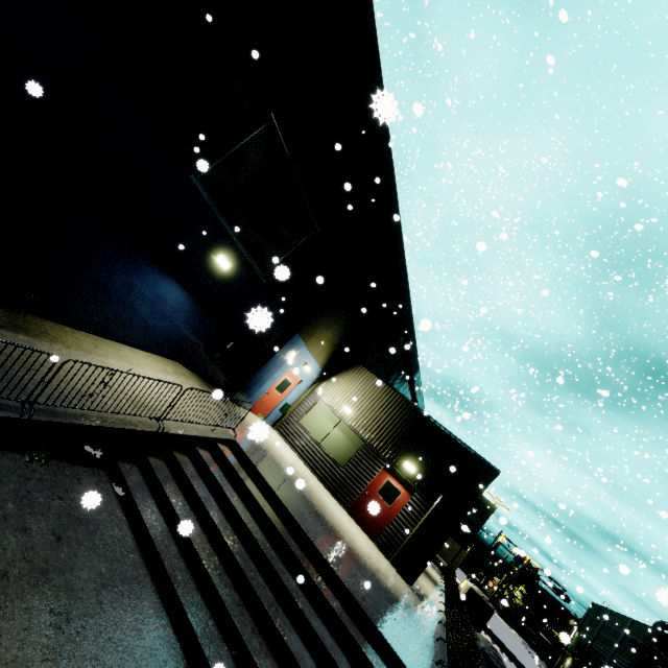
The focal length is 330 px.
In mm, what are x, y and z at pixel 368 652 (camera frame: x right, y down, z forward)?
(580, 5288, 5539)

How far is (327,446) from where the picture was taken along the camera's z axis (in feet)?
48.3

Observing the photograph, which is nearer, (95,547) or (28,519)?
(28,519)

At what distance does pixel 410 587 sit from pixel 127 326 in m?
12.2

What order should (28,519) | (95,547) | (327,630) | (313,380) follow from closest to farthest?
(28,519)
(95,547)
(327,630)
(313,380)

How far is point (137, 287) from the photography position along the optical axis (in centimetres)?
834

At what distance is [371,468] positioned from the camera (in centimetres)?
1366

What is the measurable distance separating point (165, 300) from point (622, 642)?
258 feet

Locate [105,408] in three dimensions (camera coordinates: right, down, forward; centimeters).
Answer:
(-417, 136, 610)

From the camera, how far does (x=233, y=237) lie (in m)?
9.42

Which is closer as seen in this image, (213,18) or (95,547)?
(95,547)

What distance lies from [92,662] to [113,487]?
9.46 feet

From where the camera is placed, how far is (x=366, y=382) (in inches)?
615

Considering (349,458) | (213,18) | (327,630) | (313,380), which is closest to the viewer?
(327,630)

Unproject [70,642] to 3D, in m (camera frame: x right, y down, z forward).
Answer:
(-2.72, 3.18, 3.44)

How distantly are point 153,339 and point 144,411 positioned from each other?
125 inches

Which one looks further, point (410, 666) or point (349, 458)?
point (349, 458)

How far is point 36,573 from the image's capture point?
3.71 m

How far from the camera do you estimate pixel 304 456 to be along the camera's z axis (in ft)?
48.0

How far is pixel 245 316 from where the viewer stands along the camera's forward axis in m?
11.3

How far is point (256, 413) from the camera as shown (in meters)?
14.4

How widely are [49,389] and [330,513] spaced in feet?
27.3

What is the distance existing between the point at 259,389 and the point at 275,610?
341 inches
